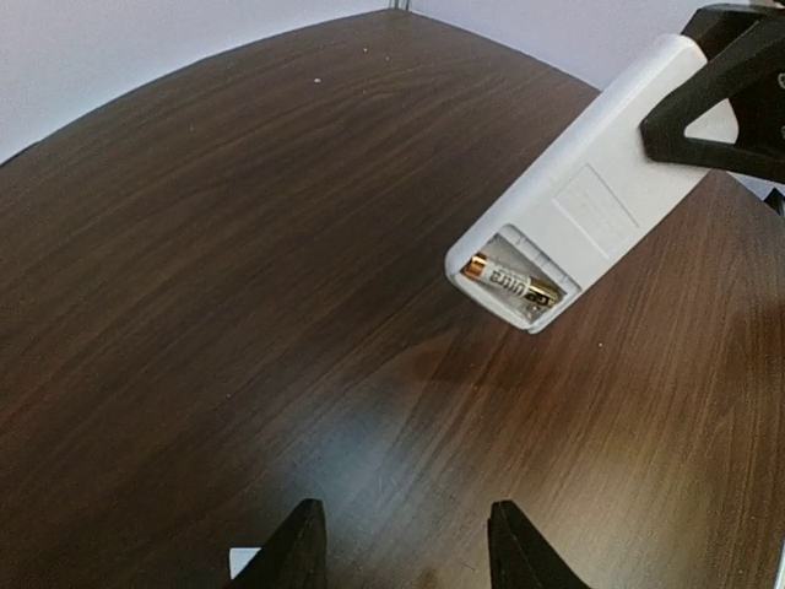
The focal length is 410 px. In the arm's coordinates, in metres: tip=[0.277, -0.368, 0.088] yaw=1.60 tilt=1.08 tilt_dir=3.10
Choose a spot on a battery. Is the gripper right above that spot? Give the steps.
Battery: pixel (486, 270)
Going straight down, the gripper lands at: (382, 542)
Gap right in the picture ~ 0.030 m
Gap up in the picture ~ 0.089 m
Picture right, in the arm's axes = (cos(yaw), sin(yaw)) = (cos(1.60), sin(1.60)) = (-0.029, 1.000)
Picture up, in the arm's axes = (-sin(yaw), cos(yaw)) = (-1.000, -0.029)
Move = gap right * picture right + gap up * picture up = 0.030 * (-0.029, 1.000) + 0.089 * (-1.000, -0.029) = (-0.090, 0.027) m
Target = tip + move = (0.277, -0.368) + (-0.090, 0.027) = (0.187, -0.341) m
Distance to move = sqrt((-0.090)**2 + 0.027**2) = 0.094 m
Lined up (within 0.02 m)? 0.094 >= 0.02, so no
